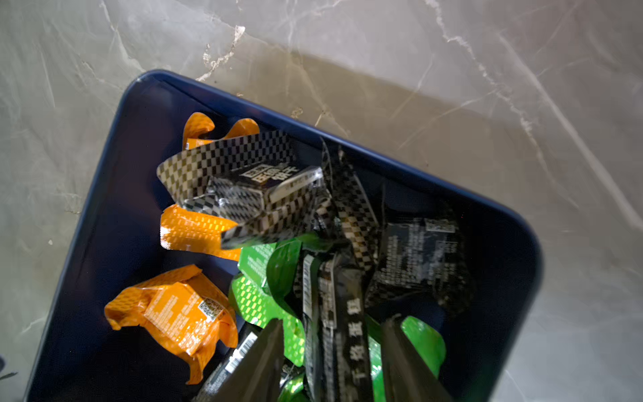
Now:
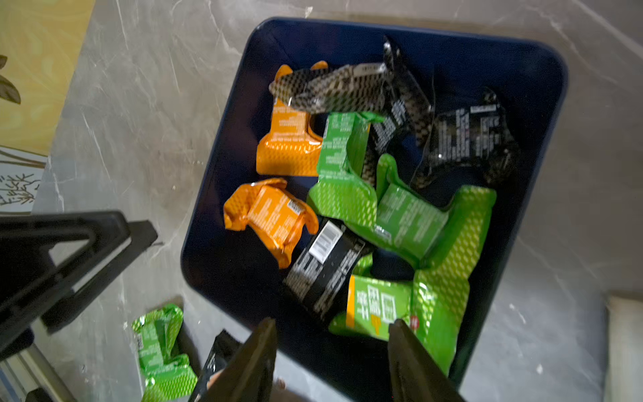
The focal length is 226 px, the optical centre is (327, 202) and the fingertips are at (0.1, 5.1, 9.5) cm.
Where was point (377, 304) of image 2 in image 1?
out of view
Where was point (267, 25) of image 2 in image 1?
[155, 79]
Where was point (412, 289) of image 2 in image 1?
out of view
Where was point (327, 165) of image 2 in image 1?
[249, 268]
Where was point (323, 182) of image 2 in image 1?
[245, 281]
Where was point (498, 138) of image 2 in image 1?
[454, 268]
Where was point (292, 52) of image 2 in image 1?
[206, 103]
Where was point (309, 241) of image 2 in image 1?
[226, 354]
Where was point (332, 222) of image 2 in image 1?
[256, 332]
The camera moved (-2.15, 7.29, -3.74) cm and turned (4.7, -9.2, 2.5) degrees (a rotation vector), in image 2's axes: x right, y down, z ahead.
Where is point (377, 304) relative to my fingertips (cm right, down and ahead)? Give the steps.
Same point in image 1: out of view, so can't triangulate
Depth ≈ 14.4 cm
Right of the camera ≈ 3.2 cm
Down from the camera ≈ 6.0 cm
From the fingertips = (right, down, depth) - fingertips = (3.2, 6.0, 14.4) - (0.1, 5.1, 9.5) = (3.1, 0.9, 4.9) cm
Between the fingers? no
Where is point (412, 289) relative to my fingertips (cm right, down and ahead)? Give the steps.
Same point in image 1: out of view, so can't triangulate
Depth ≈ 13.8 cm
Right of the camera ≈ 5.1 cm
Down from the camera ≈ 5.0 cm
From the fingertips = (right, down, depth) - fingertips = (5.1, 5.0, 13.8) - (0.1, 5.1, 9.5) = (5.0, -0.1, 4.3) cm
Between the fingers? no
